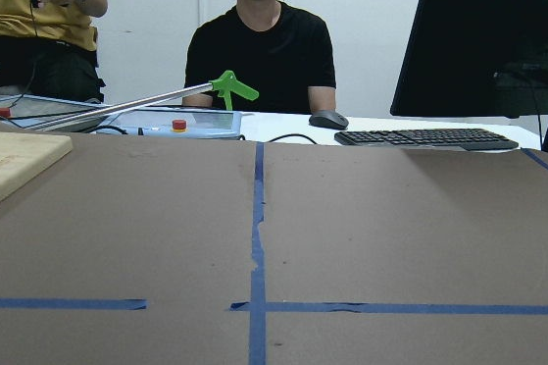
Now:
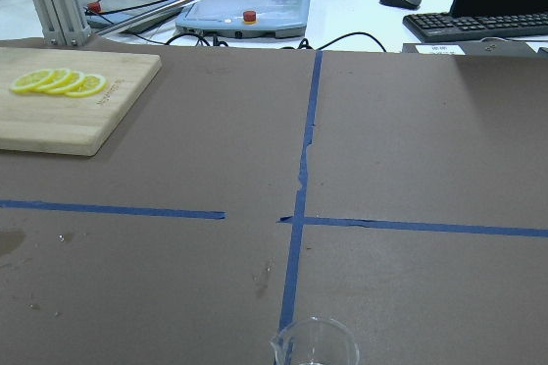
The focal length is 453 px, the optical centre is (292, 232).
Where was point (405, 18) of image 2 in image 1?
[336, 134]
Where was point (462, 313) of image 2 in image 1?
out of view
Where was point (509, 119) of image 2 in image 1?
[480, 198]
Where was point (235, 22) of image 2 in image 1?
[164, 130]
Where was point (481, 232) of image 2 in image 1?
[506, 311]
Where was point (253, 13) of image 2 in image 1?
[183, 121]
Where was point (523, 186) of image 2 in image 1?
[529, 260]
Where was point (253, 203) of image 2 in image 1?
[189, 288]
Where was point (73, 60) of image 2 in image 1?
out of view
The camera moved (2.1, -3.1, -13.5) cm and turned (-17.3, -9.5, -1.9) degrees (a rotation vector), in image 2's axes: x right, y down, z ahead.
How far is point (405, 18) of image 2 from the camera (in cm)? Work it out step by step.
In image 1: (336, 134)
Lens distortion: small
Corrected for the turn = (336, 134) rotated by (17.3, 9.5, 1.9) degrees = (431, -28)
Disparity in y = -28 − 18 = -46 px
Pixels from centre = -28 − 232 = -260 px
Depth = (focal length × move down − pixels from centre × move ahead) ÷ disparity = (453 × (-3.1) − (-260) × (-13.5)) ÷ (-46) = (-1404.3 − 3510) ÷ (-46) = -4914.3 ÷ (-46) = 106.8 cm
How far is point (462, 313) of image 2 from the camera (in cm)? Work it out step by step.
In image 1: out of view, so can't triangulate
Depth ≈ 35.8 cm
